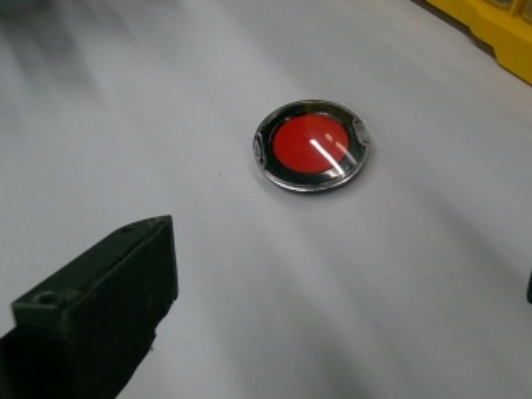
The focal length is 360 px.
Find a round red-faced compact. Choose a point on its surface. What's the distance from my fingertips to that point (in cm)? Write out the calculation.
Where the fingertips would meet: pixel (343, 220), depth ≈ 11.2 cm
Round red-faced compact: pixel (311, 137), depth ≈ 19.6 cm
Ahead = object depth - fingertip depth = 19.6 - 11.2 = 8.4 cm
Right of the fingertips ≈ -1.1 cm
Down from the fingertips ≈ -4.0 cm
Total distance = √(ahead² + right² + down²) = √(8.4² + (-1.1)² + (-4.0)²) = 9.4 cm
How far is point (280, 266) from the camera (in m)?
0.165
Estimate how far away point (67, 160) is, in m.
0.205
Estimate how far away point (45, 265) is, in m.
0.170
